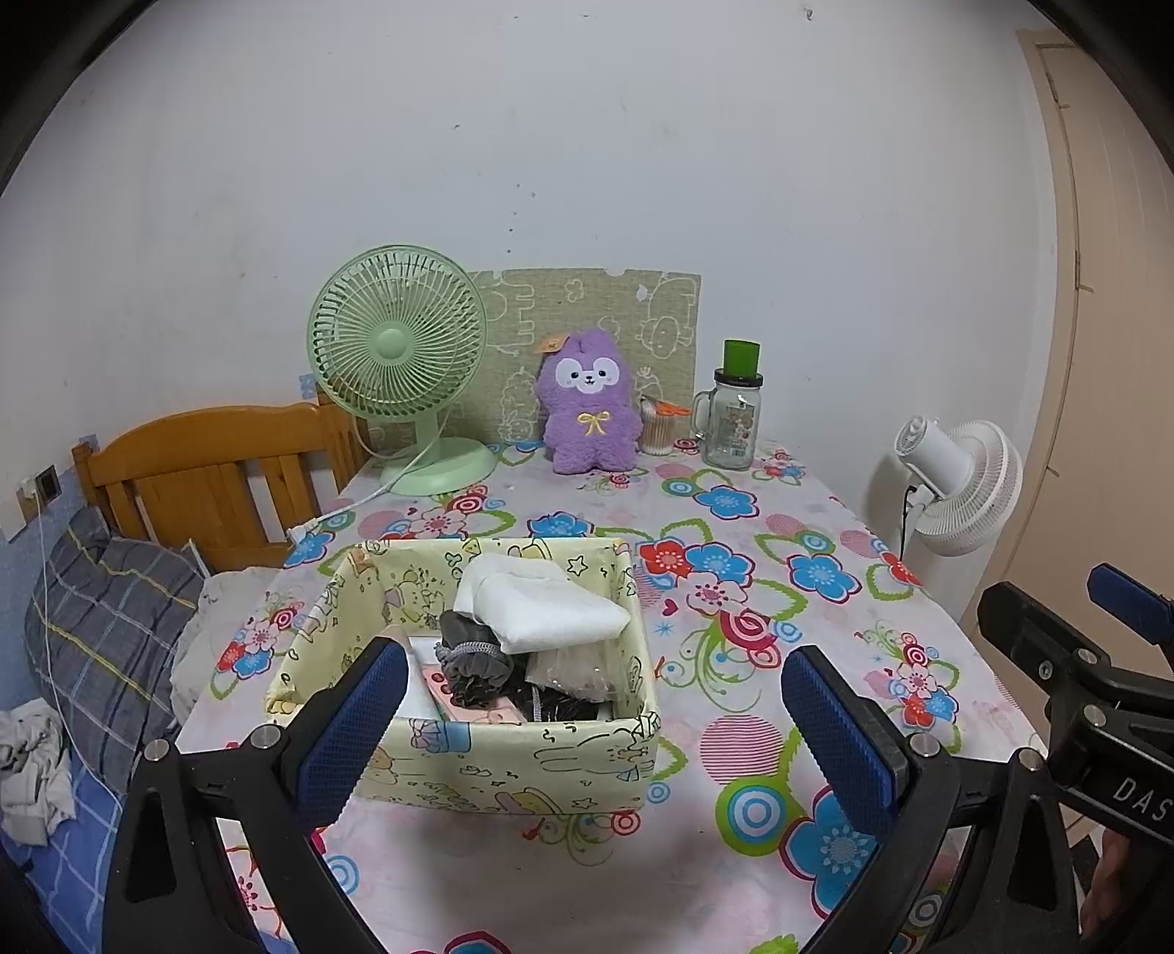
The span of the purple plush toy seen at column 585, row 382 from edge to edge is 123 mm.
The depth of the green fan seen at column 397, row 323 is 435 mm.
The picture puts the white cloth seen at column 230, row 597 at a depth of 513 mm.
